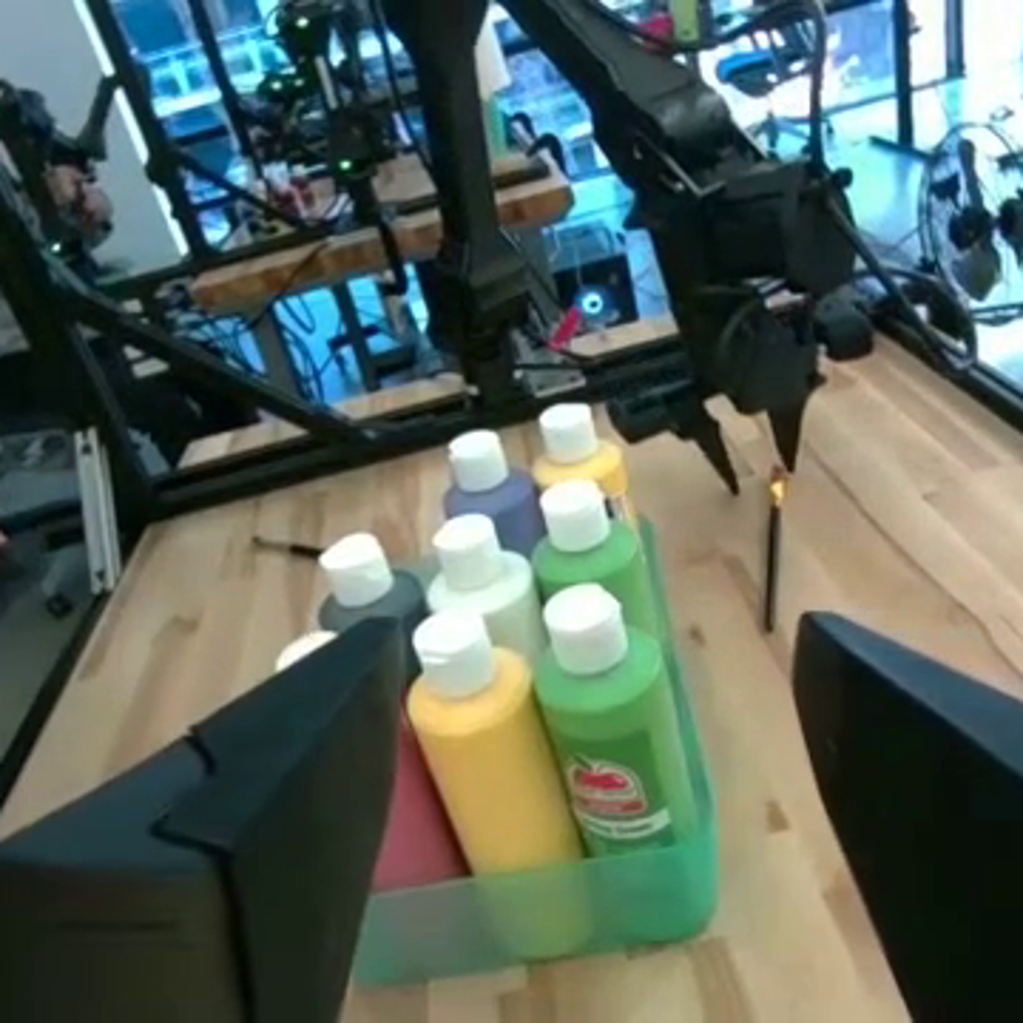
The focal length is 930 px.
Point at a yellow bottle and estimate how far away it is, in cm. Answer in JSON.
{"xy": [475, 720], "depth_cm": 33.8}
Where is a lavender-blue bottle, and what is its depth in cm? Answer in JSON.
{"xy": [495, 493], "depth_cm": 47.5}
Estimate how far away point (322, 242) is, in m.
1.831
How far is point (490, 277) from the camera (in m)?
0.808
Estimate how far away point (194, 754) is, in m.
0.070
